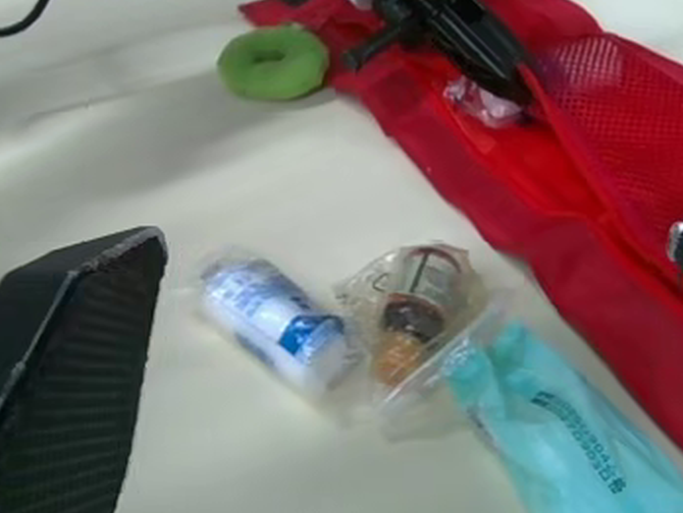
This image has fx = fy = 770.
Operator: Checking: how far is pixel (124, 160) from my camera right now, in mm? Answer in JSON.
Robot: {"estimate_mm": 423}
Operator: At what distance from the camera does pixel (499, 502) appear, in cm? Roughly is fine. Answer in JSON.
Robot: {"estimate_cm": 27}
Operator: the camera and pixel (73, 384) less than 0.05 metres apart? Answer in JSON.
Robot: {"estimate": false}
